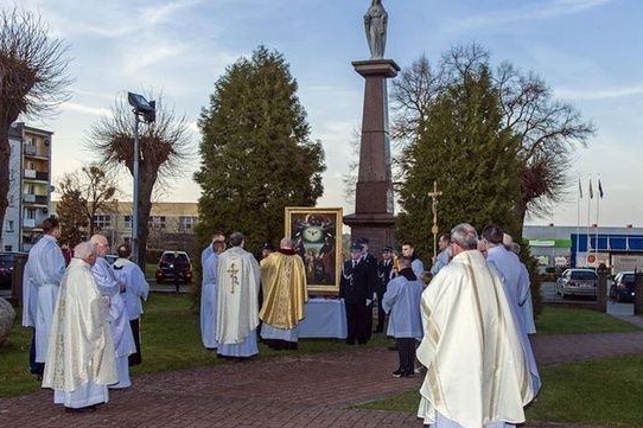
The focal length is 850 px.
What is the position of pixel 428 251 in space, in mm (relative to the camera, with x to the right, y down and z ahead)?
(2584, 914, 20554)

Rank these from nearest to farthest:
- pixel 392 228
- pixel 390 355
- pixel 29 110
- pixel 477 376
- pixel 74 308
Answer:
pixel 477 376 → pixel 74 308 → pixel 390 355 → pixel 392 228 → pixel 29 110

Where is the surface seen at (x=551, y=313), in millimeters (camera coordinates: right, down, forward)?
(6815, 2959, 25356)

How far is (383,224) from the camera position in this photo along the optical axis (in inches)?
750

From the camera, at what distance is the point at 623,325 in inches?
856

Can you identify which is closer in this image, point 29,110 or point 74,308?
point 74,308

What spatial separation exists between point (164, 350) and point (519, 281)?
7.19m

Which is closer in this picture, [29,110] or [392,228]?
[392,228]

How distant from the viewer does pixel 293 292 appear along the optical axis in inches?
582

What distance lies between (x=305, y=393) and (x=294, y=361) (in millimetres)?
3307

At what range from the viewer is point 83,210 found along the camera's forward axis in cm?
6066

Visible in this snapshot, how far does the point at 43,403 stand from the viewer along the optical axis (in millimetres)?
9464

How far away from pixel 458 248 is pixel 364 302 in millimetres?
8953

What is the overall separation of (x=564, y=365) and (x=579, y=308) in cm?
1624

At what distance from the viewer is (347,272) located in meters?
16.0

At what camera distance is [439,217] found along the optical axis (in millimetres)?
20438

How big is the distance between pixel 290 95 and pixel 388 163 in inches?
219

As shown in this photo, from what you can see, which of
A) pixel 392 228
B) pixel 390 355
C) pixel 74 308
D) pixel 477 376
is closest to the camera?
pixel 477 376

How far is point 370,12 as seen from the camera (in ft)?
65.0

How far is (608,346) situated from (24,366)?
1060cm

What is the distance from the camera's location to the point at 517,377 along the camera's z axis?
6786mm

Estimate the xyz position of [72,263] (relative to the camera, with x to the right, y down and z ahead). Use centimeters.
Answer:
(-265, 53, 909)

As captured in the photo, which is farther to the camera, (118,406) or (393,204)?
(393,204)
